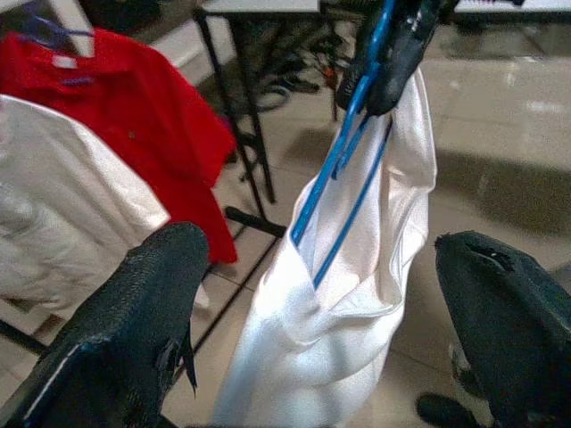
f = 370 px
From where this photo was taken, how far away is the surface at 108,158? In meters, please. -> Around 0.542 meters.
I'm trying to tell which is farther from the camera, the surface at 48,129 or the surface at 161,136. -> The surface at 161,136.
Let me know the depth of the surface at 163,102. In meters, please. -> Around 0.648 meters.
Determine the distance from the surface at 556,351 to the surface at 108,158. In meters, please. -> Around 0.587 meters.
What is the distance between the camera and the surface at 150,275? In meters, please. -> Around 0.070 meters.
